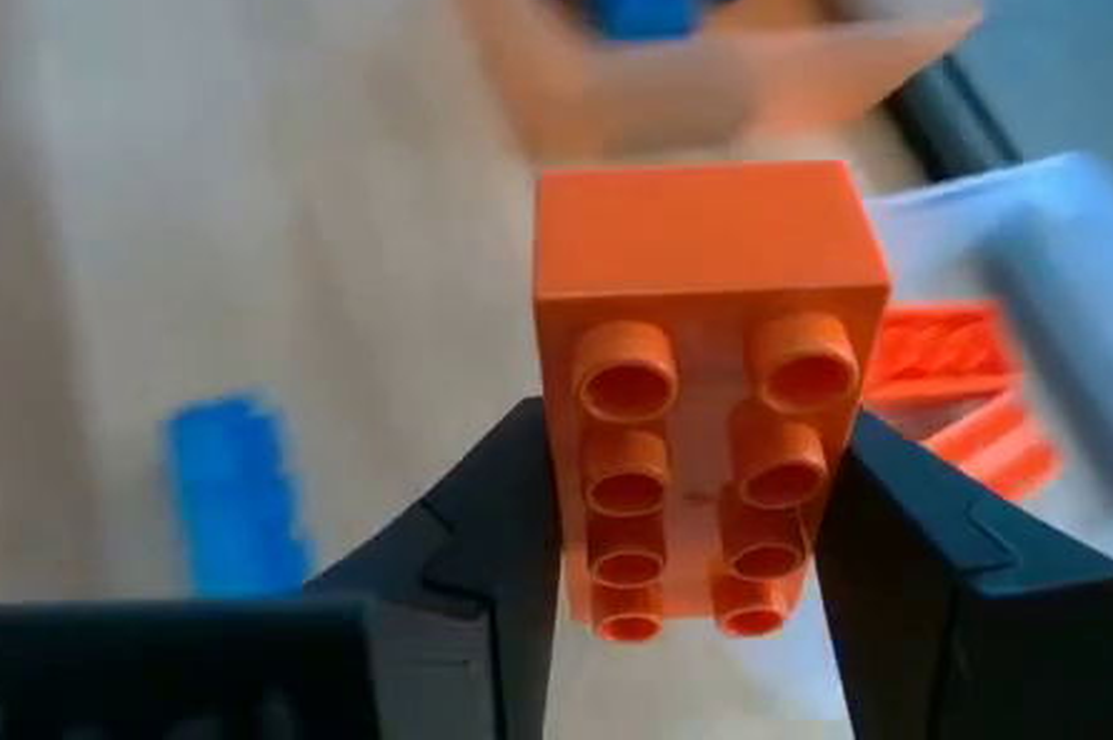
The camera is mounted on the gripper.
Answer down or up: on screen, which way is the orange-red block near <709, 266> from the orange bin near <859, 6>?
Down.
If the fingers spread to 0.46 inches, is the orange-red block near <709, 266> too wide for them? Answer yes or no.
Yes.
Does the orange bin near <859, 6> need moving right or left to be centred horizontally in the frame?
Left.
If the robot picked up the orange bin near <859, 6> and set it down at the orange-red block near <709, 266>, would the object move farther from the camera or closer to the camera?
Closer.
